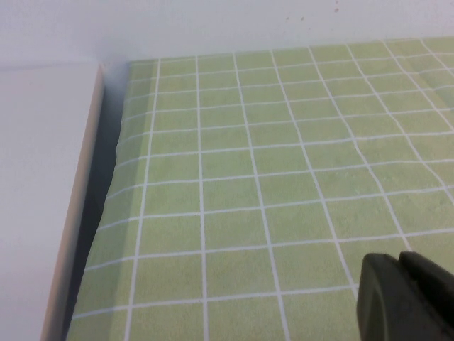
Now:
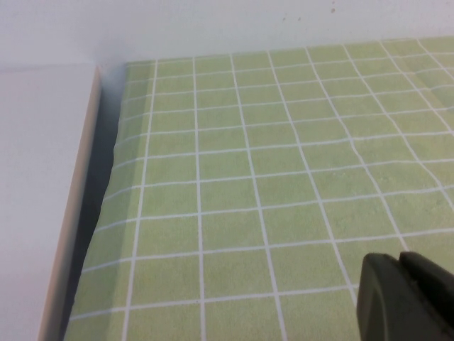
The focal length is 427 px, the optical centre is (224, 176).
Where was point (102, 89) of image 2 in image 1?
[105, 87]
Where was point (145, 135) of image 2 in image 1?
[147, 134]
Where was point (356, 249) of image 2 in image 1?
[359, 248]
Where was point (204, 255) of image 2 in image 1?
[207, 254]
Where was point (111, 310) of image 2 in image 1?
[113, 309]
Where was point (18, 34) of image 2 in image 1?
[21, 33]
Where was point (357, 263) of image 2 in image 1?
[359, 263]
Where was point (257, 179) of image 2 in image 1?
[259, 178]
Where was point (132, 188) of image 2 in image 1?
[134, 187]
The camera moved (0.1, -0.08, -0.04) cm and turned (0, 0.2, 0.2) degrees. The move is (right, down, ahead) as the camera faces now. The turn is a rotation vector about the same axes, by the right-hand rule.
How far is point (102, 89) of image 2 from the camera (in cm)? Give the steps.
Match in image 1: (105, 87)
Lens distortion: small
Without the rotation = (105, 87) rotated by (0, -0.2, -0.2) degrees = (103, 87)
Disparity in y = 87 - 89 = -2 px, too small to triangulate
Depth ≈ 61.0 cm
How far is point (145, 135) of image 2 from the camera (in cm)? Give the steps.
Match in image 1: (147, 134)
Lens distortion: small
Without the rotation = (147, 134) rotated by (0, -0.2, -0.2) degrees = (145, 134)
Disparity in y = 134 - 135 = -1 px, too small to triangulate
Depth ≈ 45.6 cm
